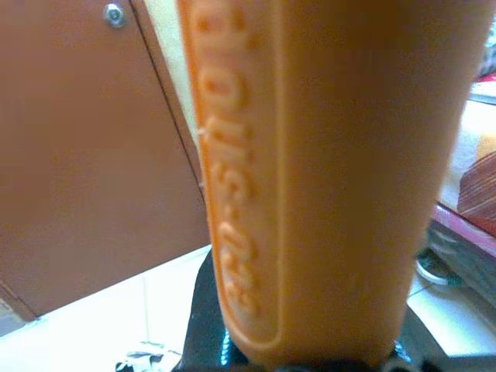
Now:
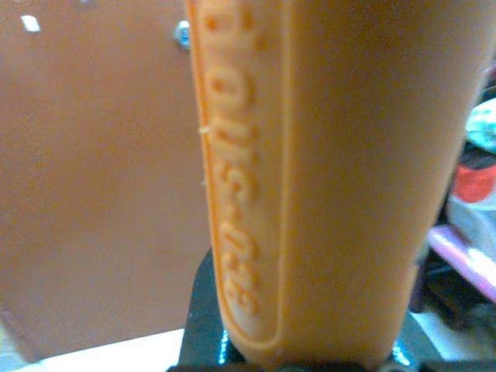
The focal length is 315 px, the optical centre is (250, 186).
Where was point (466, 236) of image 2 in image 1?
hidden
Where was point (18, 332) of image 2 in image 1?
[15, 296]
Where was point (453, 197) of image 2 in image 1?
hidden
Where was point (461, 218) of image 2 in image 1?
hidden
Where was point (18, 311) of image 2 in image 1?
[12, 276]
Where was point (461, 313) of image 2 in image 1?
hidden
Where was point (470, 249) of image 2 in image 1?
hidden
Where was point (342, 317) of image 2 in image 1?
moved
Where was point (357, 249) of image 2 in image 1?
moved
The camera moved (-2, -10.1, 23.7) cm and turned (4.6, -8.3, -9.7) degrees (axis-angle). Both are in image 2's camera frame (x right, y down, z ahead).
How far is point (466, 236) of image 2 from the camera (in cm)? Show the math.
Match in image 1: hidden, so can't triangulate
Depth ≈ 72.0 cm
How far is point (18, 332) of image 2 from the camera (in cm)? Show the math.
Match in image 1: (15, 296)
Lens distortion: small
Corrected for the turn = (15, 296) rotated by (-4.6, 8.3, 9.7) degrees = (59, 278)
Parallax in y = 278 - 332 = -54 px
Pixels from centre = 278 - 186 = 92 px
Depth = (focal length × move down - pixels from centre × move ahead) / parallax = (315 × (-10.1) - 92 × 23.7) / (-54) = (-3181.5 - 2180.4) / (-54) = -5361.9 / (-54) = 99.3 cm
